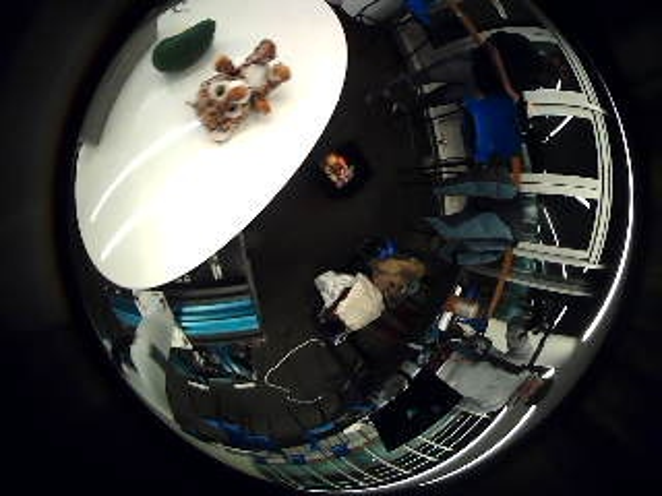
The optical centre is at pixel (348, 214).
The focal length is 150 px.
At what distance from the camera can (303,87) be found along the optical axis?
0.859 feet

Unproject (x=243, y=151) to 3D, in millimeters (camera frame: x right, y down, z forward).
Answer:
(-186, -102, 222)

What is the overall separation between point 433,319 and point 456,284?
20.2cm

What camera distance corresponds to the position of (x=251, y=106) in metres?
0.204

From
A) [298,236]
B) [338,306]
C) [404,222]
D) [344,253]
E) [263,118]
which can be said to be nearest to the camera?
[263,118]

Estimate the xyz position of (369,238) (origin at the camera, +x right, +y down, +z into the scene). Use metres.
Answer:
(0.173, 0.248, 1.332)

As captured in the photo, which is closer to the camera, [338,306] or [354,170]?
[338,306]

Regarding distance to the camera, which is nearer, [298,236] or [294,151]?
[294,151]

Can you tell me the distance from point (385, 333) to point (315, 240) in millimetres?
978

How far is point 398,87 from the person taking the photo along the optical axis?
3.662 ft

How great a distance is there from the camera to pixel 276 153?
254mm

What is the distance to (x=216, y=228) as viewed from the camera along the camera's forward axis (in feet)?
0.679

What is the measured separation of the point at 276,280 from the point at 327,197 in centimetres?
68.6

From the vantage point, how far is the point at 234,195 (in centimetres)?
22.2

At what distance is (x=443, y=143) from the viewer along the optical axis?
1890mm

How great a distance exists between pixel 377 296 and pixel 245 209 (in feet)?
3.493

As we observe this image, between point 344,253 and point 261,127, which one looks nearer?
point 261,127

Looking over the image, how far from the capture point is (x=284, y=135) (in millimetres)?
258

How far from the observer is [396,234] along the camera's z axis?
152.4cm

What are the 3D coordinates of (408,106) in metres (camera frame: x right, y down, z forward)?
(0.572, -1.013, 1.249)

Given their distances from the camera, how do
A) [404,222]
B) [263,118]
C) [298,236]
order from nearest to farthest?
[263,118] → [298,236] → [404,222]

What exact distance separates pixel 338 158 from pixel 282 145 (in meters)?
0.842

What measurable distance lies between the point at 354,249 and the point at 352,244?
0.151 ft
